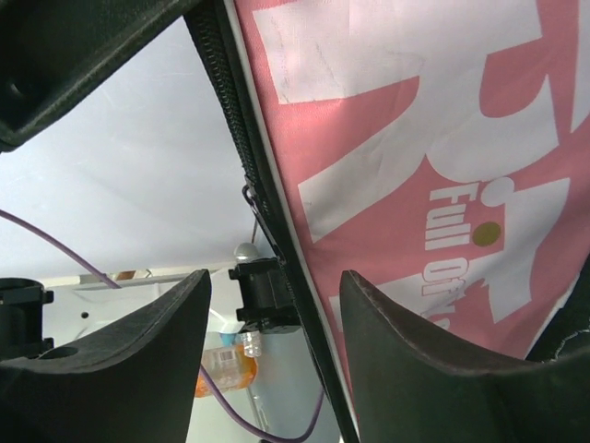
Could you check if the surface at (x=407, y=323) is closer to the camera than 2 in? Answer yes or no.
no
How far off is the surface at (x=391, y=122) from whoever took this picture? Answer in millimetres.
126 mm, roughly.
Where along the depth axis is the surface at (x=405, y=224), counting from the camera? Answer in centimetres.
15.6 cm from the camera.
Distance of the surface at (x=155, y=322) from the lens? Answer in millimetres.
The depth is 91 mm.
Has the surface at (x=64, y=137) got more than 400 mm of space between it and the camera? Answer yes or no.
yes
